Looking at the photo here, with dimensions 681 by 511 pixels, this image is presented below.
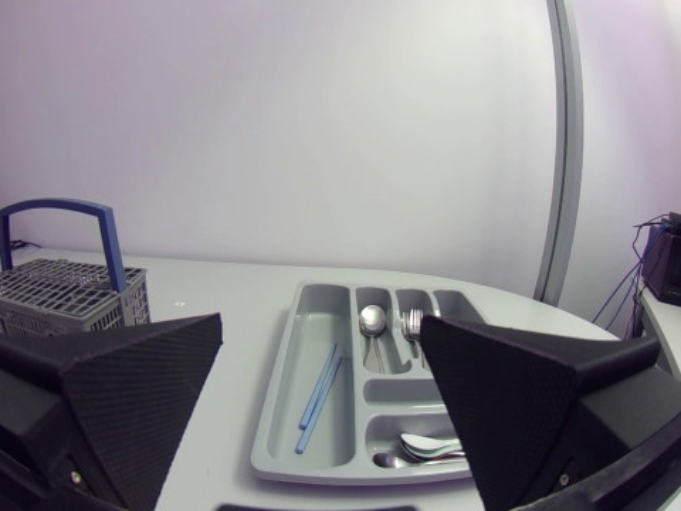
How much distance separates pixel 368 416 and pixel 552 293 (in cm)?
58.7

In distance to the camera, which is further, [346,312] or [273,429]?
[346,312]

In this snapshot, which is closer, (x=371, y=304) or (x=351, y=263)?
(x=371, y=304)

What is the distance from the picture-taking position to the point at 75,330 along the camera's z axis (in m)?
0.213

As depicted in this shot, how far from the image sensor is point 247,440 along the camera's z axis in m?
0.263

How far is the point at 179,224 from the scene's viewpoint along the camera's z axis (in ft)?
2.506

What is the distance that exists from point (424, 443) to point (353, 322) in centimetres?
18.7

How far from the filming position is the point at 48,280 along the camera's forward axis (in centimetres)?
26.4

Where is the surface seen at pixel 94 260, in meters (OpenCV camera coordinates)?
(-0.653, 0.022, 0.679)

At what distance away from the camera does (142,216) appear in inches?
29.45

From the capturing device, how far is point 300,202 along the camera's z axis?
2.547 feet

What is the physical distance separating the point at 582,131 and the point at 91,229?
51.10 inches

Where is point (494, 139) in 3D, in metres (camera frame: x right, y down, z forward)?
(0.423, -0.308, 0.769)

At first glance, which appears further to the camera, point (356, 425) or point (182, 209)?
point (182, 209)

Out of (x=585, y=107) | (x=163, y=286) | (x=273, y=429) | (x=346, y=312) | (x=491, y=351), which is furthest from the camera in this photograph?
(x=585, y=107)

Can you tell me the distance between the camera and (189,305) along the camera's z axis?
526mm

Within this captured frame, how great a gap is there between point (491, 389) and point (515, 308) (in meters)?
0.630

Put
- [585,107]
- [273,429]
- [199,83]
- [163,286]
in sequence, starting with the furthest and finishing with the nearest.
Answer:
[585,107] → [199,83] → [163,286] → [273,429]

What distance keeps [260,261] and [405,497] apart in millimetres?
679

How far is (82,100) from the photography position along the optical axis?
24.76 inches

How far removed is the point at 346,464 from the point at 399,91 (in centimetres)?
77.3

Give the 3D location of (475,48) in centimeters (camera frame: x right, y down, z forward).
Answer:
(38.0, -55.6, 69.4)

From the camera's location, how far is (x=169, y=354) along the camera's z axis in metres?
0.069
